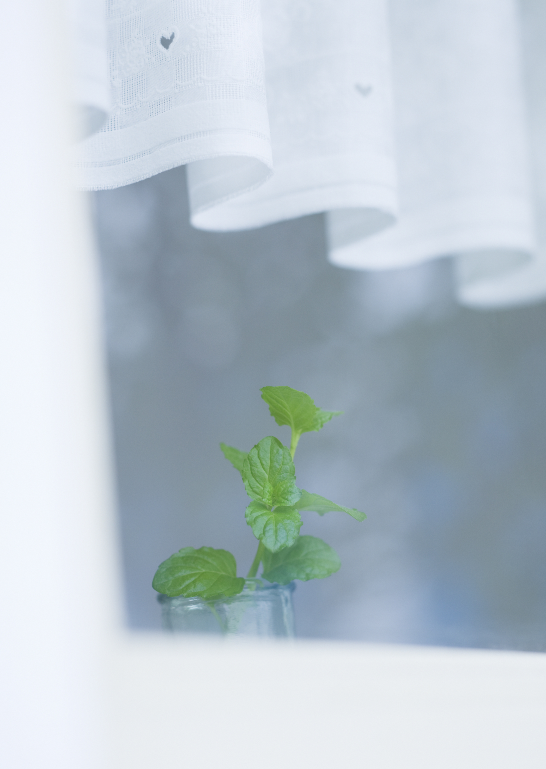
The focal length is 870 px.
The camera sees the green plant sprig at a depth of 38.3 cm.
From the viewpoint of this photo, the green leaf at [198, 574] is 38.8 cm away.
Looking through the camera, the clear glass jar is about 38.7 cm away.
